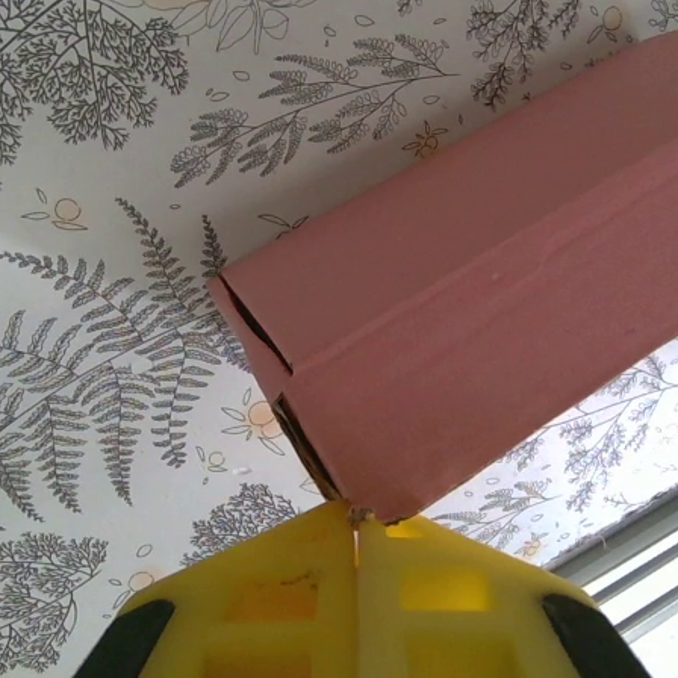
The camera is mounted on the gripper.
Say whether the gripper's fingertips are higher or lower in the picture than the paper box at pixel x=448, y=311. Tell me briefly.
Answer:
The gripper's fingertips are lower in the picture.
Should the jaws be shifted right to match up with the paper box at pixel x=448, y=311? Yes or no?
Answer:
yes
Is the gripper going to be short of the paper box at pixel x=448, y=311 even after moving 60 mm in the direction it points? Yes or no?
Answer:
no
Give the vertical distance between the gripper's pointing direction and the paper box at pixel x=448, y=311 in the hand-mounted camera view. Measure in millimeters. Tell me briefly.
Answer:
28 mm up.
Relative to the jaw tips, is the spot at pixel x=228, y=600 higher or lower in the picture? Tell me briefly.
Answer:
The spot at pixel x=228, y=600 is lower in the picture.
